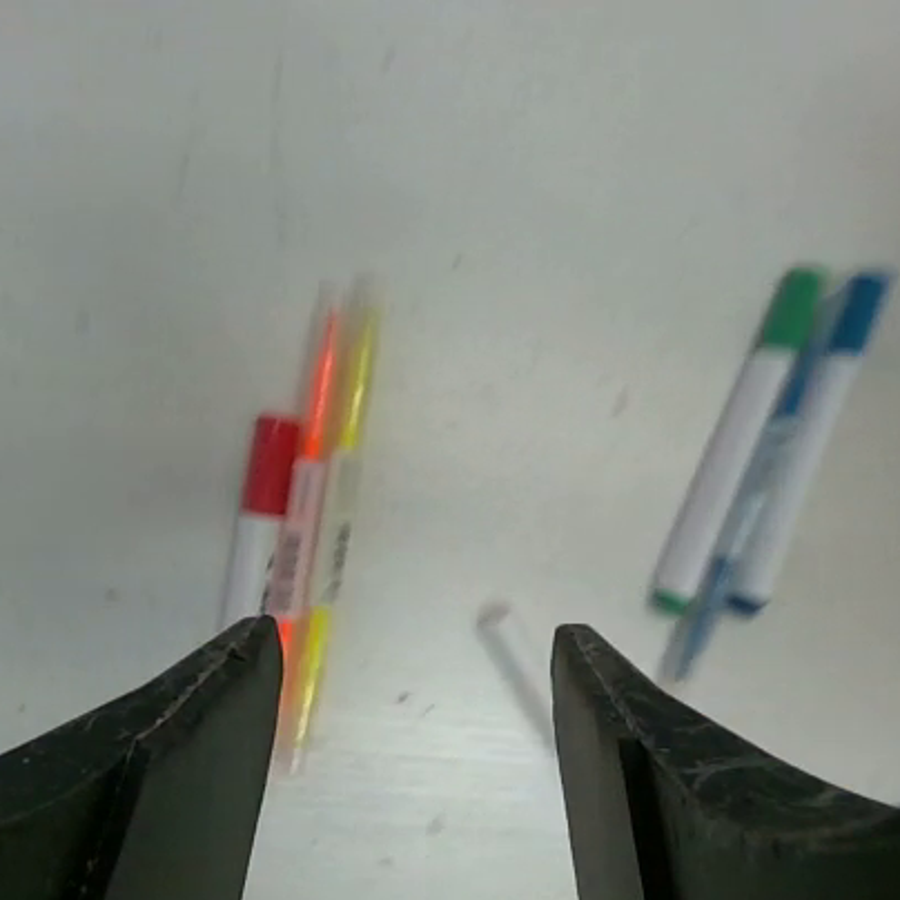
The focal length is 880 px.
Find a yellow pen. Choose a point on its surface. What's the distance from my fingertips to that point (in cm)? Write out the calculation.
Where the fingertips would meet: pixel (412, 641), depth ~ 14.9 cm
Yellow pen: pixel (339, 502), depth ~ 27.1 cm
Ahead = object depth - fingertip depth = 27.1 - 14.9 = 12.2 cm
Right of the fingertips ~ -2.7 cm
Down from the fingertips ~ -2.9 cm
Distance = sqrt(ahead**2 + right**2 + down**2) = sqrt(12.2**2 + (-2.7)**2 + (-2.9)**2) = 12.8 cm
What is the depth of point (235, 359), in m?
0.263
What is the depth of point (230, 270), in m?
0.260
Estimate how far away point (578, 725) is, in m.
0.117
